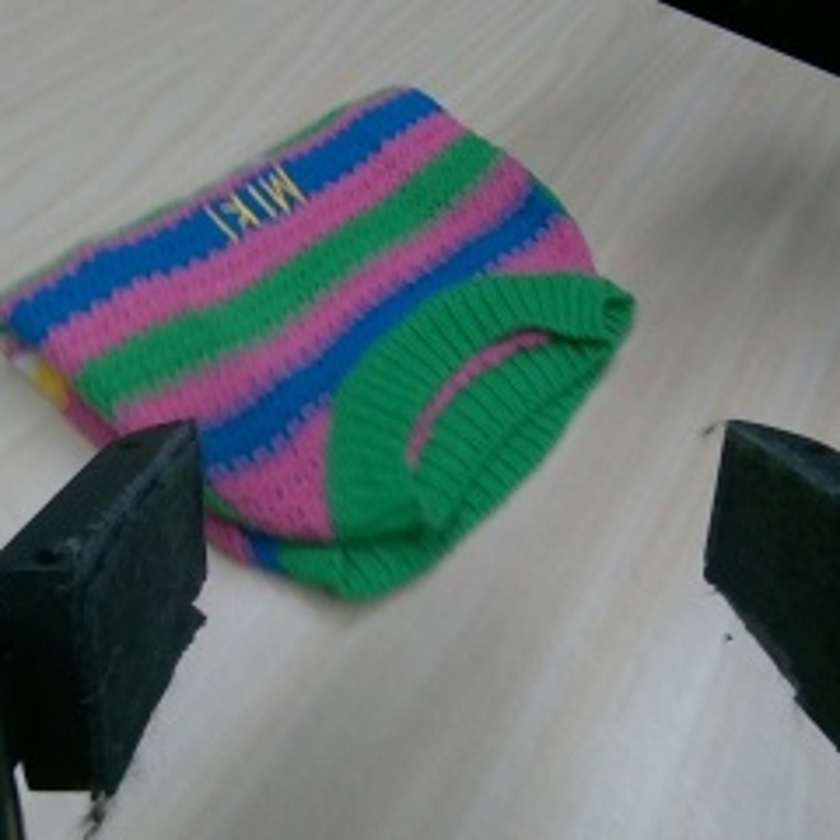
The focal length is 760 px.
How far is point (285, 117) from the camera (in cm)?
30.1
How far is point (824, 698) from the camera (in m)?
0.082
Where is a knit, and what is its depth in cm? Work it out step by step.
Location: (358, 309)
Opposite edges: (198, 194), (502, 499)
Size in the image = √((502 - 198)² + (499 - 194)²) = 431 px
Physical size ≈ 12.9 cm
Distance from the camera = focal length · physical size / size in the image = 760 · 12.9 / 431 = 22.7 cm
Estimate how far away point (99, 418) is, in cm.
19.8
